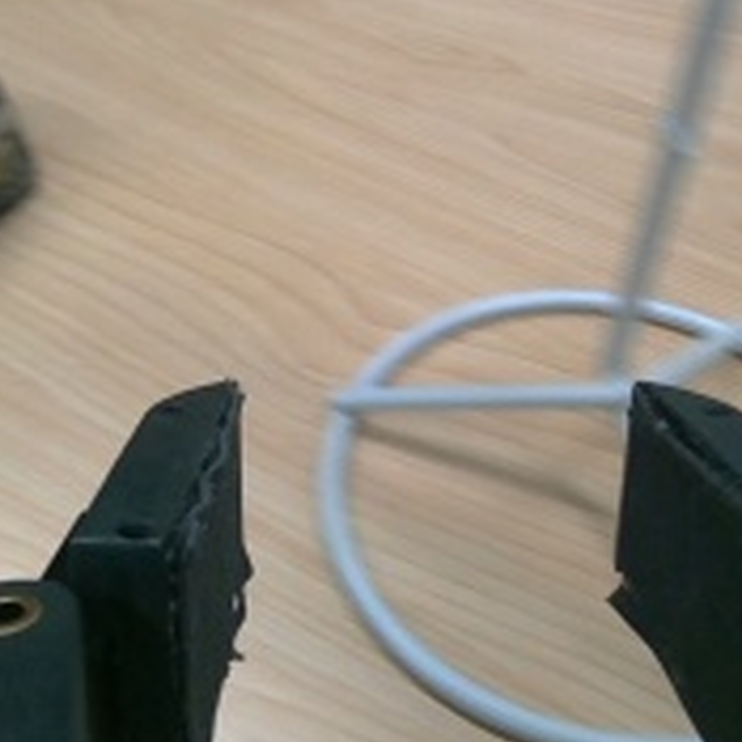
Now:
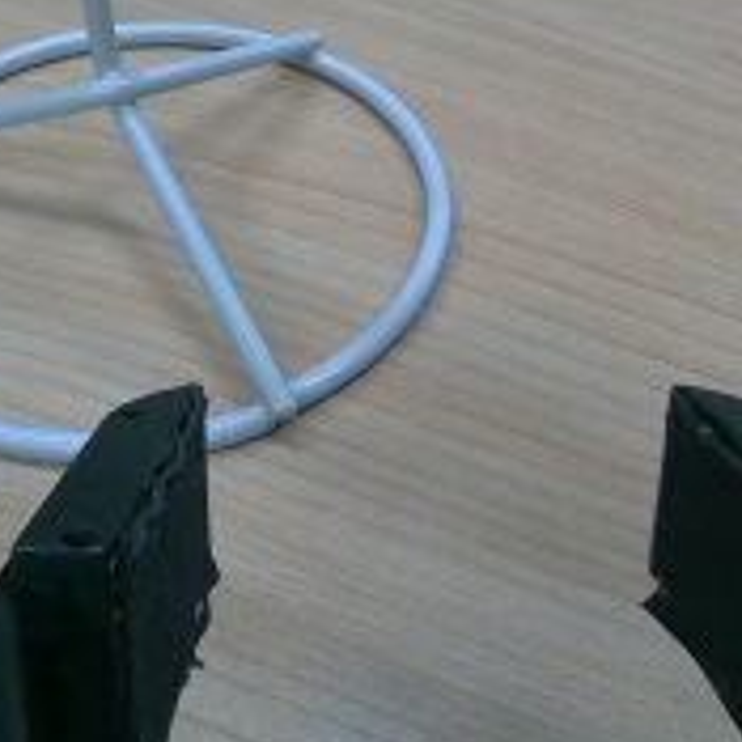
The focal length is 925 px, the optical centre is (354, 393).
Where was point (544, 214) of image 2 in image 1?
out of view
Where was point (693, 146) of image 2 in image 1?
out of view
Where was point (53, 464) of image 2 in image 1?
out of view
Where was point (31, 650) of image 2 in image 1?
on the gripper
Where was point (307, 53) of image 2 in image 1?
out of view
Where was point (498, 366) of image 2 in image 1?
out of view
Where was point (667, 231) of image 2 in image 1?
out of view
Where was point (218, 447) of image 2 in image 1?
out of view
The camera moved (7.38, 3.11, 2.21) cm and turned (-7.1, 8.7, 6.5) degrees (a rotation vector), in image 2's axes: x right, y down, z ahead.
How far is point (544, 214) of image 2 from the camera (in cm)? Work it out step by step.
Same point in image 1: out of view, so can't triangulate
Depth by eye ~ 20.9 cm
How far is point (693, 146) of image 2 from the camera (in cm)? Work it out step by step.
Same point in image 1: out of view, so can't triangulate
Depth by eye ~ 22.5 cm
